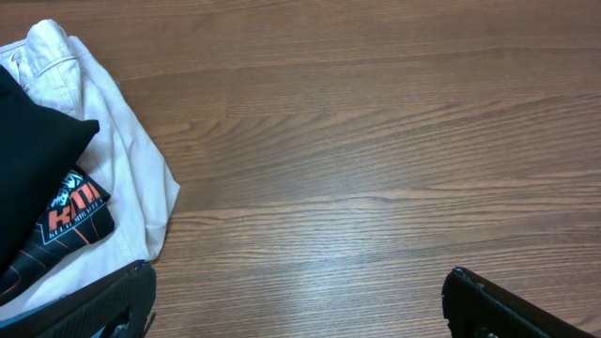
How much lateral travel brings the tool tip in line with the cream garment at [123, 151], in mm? 190 mm to the left
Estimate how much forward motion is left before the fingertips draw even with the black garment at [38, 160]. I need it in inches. around 5 in
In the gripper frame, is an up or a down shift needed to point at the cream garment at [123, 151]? down
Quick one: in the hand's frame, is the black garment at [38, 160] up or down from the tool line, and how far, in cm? 2 cm down
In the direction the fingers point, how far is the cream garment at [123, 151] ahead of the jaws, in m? around 0.23 m
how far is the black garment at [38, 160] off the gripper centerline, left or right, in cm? 20 cm to the left
